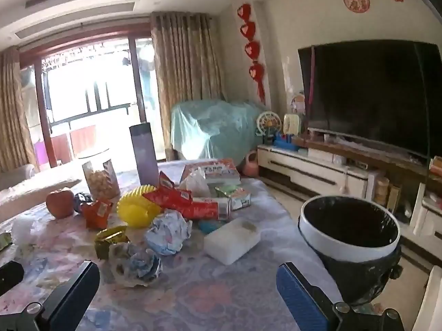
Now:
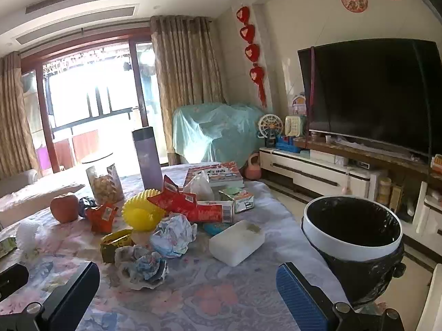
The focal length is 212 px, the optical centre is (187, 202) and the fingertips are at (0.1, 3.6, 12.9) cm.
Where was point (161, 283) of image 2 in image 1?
[155, 281]
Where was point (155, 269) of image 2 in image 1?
[149, 267]
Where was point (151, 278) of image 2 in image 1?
[145, 276]
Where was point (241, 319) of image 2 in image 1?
[235, 319]
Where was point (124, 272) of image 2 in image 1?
[118, 269]
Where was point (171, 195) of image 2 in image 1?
[167, 192]
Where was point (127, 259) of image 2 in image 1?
[121, 256]
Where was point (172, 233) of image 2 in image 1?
[166, 230]
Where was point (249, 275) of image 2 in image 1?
[244, 275]
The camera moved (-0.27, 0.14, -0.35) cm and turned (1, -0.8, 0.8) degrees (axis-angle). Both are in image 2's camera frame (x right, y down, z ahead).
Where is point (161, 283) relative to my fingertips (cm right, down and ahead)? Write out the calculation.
Same point in image 1: (155, 281)
Lens distortion: small
With the camera's turn undone = (155, 281) rotated by (-1, 0.8, -0.8) degrees = (159, 286)
Shift in y = 286 − 283 = 3 px, too small to triangulate
Depth ≈ 25.6 cm
Right of the camera ≈ -3.2 cm
Down from the camera ≈ 10.5 cm
Offset = (right, down, depth) − fingertips = (-3.2, 10.5, 25.6) − (0.1, 3.6, 12.9) = (-3.3, 6.9, 12.7) cm
Between the fingers? no
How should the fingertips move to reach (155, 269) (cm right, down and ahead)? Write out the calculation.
Same point in image 1: (149, 267)
Lens distortion: small
With the camera's turn undone = (149, 267) rotated by (-1, 0.8, -0.8) degrees = (153, 271)
Shift in x = 153 − 155 = -2 px, too small to triangulate
Depth ≈ 26.0 cm
Right of the camera ≈ -4.1 cm
Down from the camera ≈ 8.7 cm
Offset = (right, down, depth) − fingertips = (-4.1, 8.7, 26.0) − (0.1, 3.6, 12.9) = (-4.2, 5.1, 13.1) cm
Between the fingers? no
